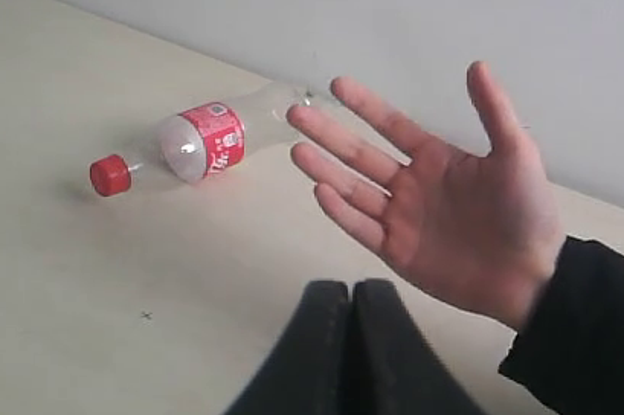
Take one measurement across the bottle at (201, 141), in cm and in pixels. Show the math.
Real size ≈ 6.0 cm
Edge pixels: (190, 109), (214, 175)
Size in the image = √((214 - 190)² + (175 - 109)²) = 70 px
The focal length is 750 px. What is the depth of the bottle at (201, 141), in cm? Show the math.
Distance = focal length · real size / size in the image = 750 · 6.0 / 70 = 64.3 cm
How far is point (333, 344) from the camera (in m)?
0.094
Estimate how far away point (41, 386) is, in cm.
45.7
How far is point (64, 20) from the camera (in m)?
0.906
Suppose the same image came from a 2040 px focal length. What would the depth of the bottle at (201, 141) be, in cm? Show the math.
Distance = focal length · real size / size in the image = 2040 · 6.0 / 70 = 174.9 cm
